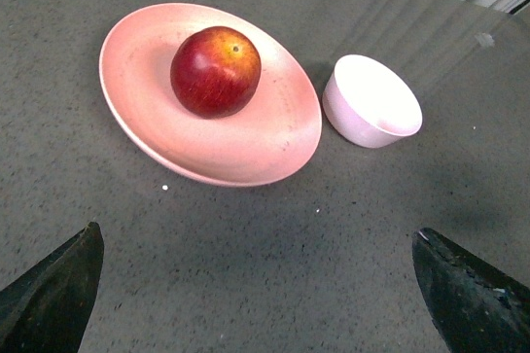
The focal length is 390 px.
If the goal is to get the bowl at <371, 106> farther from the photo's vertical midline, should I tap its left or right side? Left.
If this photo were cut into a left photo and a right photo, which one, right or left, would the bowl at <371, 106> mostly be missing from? Left.
